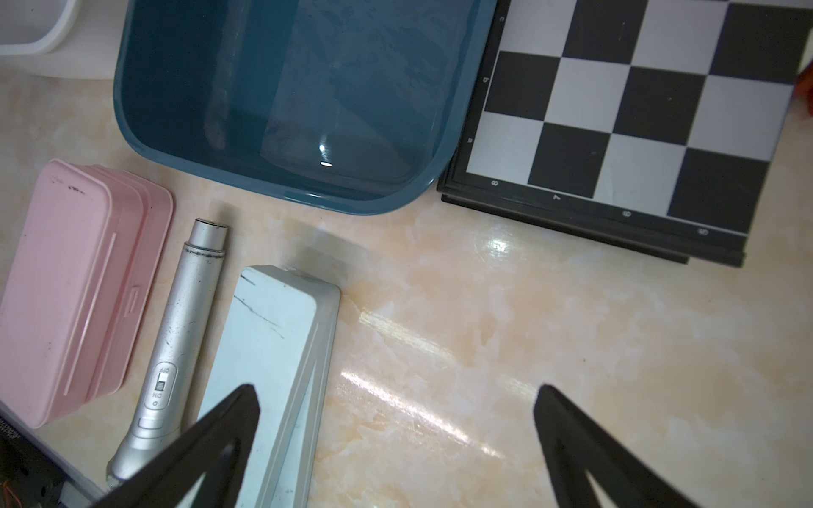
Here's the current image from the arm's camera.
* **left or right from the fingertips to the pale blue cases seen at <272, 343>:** Left
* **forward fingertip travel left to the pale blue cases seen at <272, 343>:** 8.1 cm
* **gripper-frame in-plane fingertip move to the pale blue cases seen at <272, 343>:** Left by 8.6 cm; down by 5.5 cm
